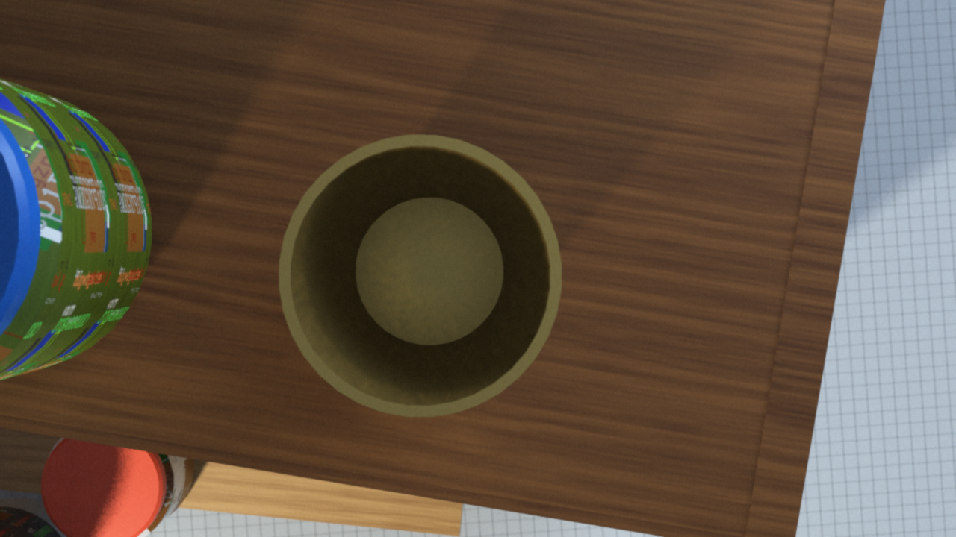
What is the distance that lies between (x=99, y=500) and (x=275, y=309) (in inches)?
19.55

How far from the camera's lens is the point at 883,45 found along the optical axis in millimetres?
1149

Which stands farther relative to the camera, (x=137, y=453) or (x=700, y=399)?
(x=137, y=453)

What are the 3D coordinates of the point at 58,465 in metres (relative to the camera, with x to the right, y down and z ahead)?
(-0.231, 0.108, 1.051)

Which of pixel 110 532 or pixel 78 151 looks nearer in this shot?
pixel 78 151

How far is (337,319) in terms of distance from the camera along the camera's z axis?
1.773 feet

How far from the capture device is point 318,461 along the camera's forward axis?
0.591 meters

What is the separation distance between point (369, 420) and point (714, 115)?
0.142 metres

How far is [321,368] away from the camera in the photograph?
0.495 m

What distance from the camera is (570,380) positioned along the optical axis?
59.0cm

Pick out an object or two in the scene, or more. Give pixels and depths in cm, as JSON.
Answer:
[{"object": "jar", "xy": [111, 488], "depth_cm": 105.1}]

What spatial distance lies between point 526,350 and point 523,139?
112mm

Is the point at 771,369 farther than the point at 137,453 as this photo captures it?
No

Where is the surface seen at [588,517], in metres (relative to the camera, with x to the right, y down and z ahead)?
(0.034, 0.077, 0.591)

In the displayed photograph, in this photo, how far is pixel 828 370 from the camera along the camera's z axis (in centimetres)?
115.2

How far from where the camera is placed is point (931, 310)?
1151 mm

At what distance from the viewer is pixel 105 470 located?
41.37 inches

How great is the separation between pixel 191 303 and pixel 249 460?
0.052m
